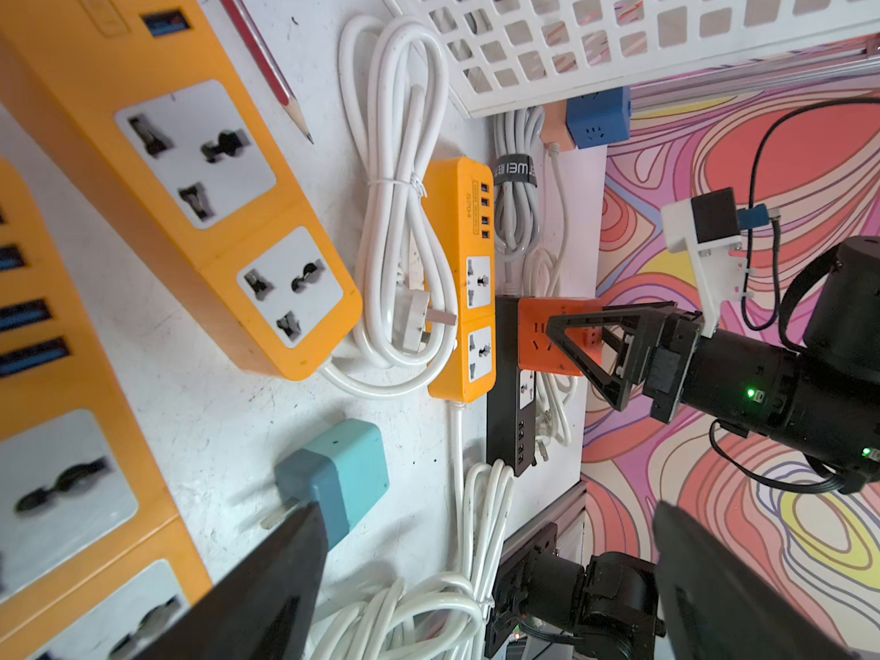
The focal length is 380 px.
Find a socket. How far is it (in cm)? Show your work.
Position in the image: (185, 130)
Edges: (155, 175), (243, 119)
Size in the image = √((243 - 155)² + (175 - 119)²) = 104 px
Real size ≈ 3.3 cm
Depth = focal length · real size / size in the image = 380 · 3.3 / 104 = 12.1 cm
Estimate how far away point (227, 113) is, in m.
0.13
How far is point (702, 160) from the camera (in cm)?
72.0
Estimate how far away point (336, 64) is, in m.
0.20
